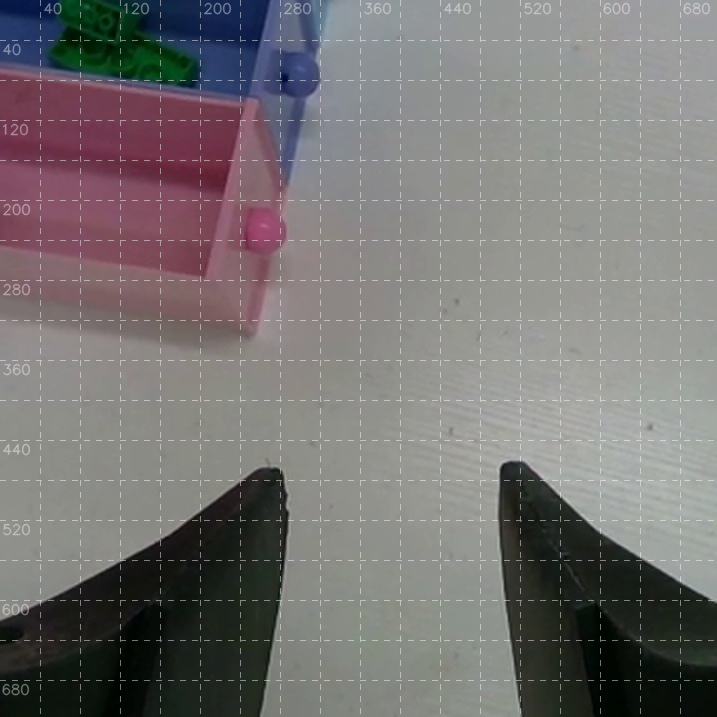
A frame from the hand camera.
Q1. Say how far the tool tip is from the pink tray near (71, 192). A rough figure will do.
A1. 29 cm

